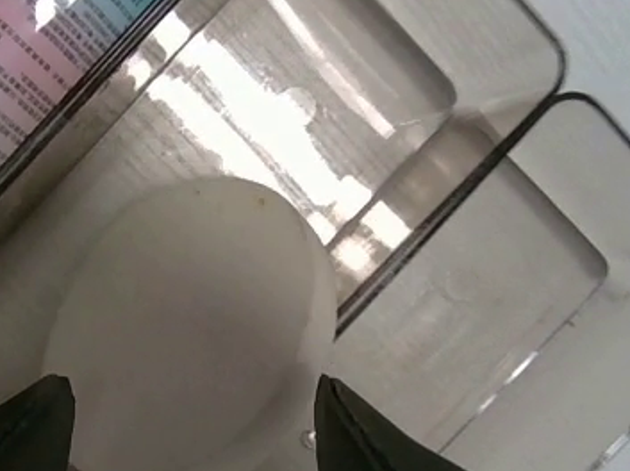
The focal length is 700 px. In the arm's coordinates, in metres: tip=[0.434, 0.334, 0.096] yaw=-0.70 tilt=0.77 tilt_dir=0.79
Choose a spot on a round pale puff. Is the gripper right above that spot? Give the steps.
Round pale puff: pixel (191, 341)
Spot straight below the gripper: (189, 377)
Offset right in the image: about 0.001 m
Offset up in the image: about 0.008 m
Image right, in the arm's axes = (cos(yaw), sin(yaw)) = (cos(-0.70), sin(-0.70)) = (0.765, -0.644)
Image up, in the arm's axes = (-sin(yaw), cos(yaw)) = (0.644, 0.765)
Move = offset right * image right + offset up * image up = 0.001 * (0.765, -0.644) + 0.008 * (0.644, 0.765) = (0.006, 0.005) m
Target = tip + move = (0.434, 0.334) + (0.006, 0.005) = (0.440, 0.339) m
Length of the move = sqrt(0.006^2 + 0.005^2) = 0.008 m
Lined up (within 0.02 m)? 0.008 < 0.02, so yes
